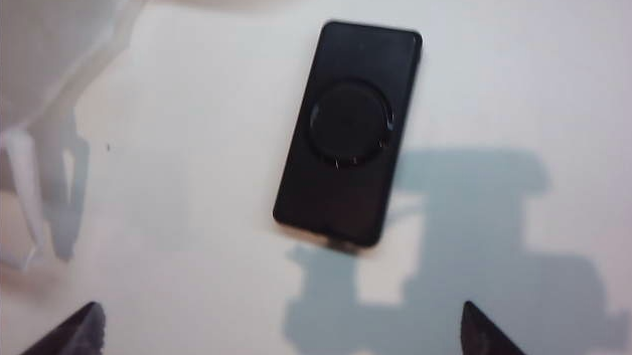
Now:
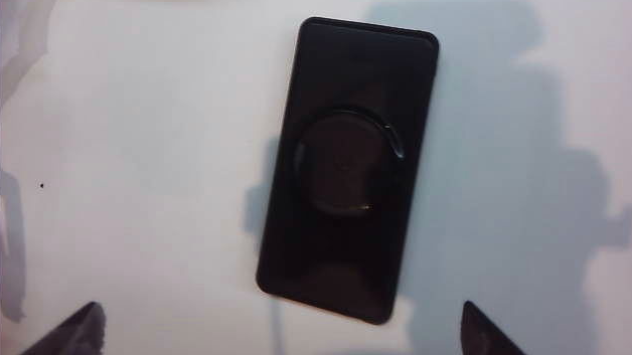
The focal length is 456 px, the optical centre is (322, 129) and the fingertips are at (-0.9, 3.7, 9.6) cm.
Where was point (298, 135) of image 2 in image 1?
[315, 99]
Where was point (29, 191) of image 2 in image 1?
[97, 153]
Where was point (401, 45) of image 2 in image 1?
[393, 38]
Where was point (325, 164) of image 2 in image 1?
[334, 120]
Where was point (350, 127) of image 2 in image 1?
[354, 94]
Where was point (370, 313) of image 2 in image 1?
[360, 235]
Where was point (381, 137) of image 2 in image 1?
[377, 101]
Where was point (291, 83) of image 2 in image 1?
[312, 65]
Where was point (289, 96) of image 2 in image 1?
[310, 73]
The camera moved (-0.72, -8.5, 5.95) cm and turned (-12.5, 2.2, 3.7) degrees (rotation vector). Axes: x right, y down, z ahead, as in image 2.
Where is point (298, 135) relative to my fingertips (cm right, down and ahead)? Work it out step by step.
Same point in image 1: (315, 99)
Lens distortion: small
Without the rotation = (315, 99) rotated by (12.5, -2.2, -3.7) degrees = (291, -3)
Shift in y = -3 - 135 = -138 px
Pixels from centre = -3 - 129 = -132 px
Depth = (focal length * move down - pixels from centre * move ahead) / shift = (456 * (-8.5) - (-132) * 5.95) / (-138) = (-3876 - (-785.4)) / (-138) = -3090.6 / (-138) = 22.4 cm
Right of the camera = (x - centre x) * depth / focal length = (298 - 322) * 22.4 / 456 = -1.2 cm
Down from the camera = (y - centre y) * depth / focal length = (135 - 129) * 22.4 / 456 = 0.3 cm
Offset = (right, down, depth) - fingertips = (-1.2, 0.3, 22.4) - (-0.9, 3.7, 9.6) = (-0.3, -3.4, 12.8) cm
Would the fingertips close on that exact spot? no
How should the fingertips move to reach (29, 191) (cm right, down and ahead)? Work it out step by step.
Same point in image 1: (97, 153)
Lens distortion: small
Without the rotation = (97, 153) rotated by (12.5, -2.2, -3.7) degrees = (71, 68)
Shift in y = 68 - 191 = -123 px
Pixels from centre = 68 - 129 = -61 px
Depth = (focal length * move down - pixels from centre * move ahead) / shift = (456 * (-8.5) - (-61) * 5.95) / (-123) = (-3876 - (-362.95)) / (-123) = -3513.05 / (-123) = 28.6 cm
Right of the camera ~ -18.2 cm
Down from the camera ~ 3.9 cm
Offset = (right, down, depth) - fingertips = (-18.2, 3.9, 28.6) - (-0.9, 3.7, 9.6) = (-17.3, 0.2, 19.0) cm
Would the fingertips close on that exact spot? no
